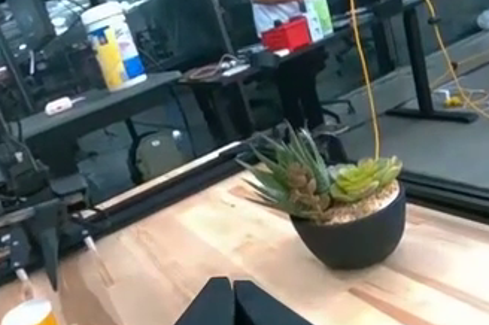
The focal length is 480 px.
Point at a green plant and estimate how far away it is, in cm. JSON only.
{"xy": [360, 178], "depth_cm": 41.5}
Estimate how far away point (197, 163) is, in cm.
90.4
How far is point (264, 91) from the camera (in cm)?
306.7
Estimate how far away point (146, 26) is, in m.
3.34
